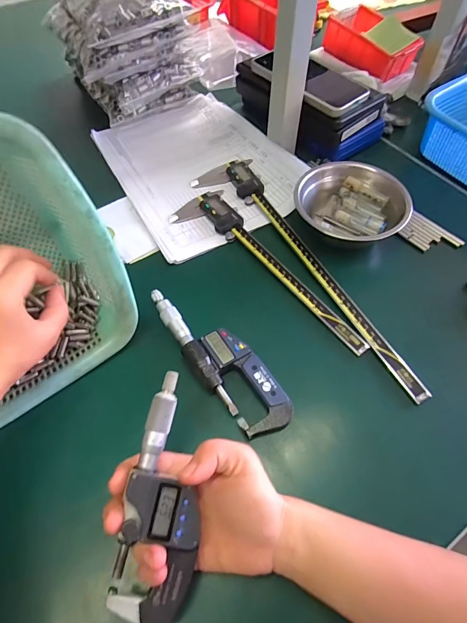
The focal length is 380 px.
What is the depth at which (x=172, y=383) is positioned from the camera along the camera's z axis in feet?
0.943

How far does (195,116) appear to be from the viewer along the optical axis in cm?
57.9

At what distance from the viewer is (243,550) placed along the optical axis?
10.15 inches

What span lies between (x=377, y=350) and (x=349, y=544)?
0.178 m

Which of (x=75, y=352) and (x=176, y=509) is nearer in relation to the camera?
(x=176, y=509)

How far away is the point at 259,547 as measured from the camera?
0.255 m

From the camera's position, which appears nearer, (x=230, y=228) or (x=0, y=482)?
(x=0, y=482)

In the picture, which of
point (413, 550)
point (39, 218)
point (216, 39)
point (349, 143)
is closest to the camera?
point (413, 550)

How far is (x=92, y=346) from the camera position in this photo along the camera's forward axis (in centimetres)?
37.0

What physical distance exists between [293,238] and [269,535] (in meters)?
0.311

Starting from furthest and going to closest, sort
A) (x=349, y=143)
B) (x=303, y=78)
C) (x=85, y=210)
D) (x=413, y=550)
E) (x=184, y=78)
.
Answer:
(x=184, y=78) → (x=349, y=143) → (x=303, y=78) → (x=85, y=210) → (x=413, y=550)

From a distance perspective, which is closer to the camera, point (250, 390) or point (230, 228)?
point (250, 390)

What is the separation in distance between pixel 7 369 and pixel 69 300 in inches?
4.24

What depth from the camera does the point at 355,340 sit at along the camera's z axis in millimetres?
378

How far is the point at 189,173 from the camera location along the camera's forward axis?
51.9 cm

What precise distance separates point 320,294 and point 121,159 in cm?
34.4

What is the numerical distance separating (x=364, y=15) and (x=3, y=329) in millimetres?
740

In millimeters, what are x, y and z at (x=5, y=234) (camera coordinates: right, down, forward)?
(-205, -69, 337)

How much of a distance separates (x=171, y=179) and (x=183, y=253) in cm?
13.4

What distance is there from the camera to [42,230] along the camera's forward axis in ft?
1.151

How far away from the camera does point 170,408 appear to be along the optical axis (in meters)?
0.281

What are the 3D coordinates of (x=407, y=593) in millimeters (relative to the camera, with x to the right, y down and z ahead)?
(108, 175, 233)

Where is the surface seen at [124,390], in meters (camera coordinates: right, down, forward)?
(-0.111, 0.080, 0.381)
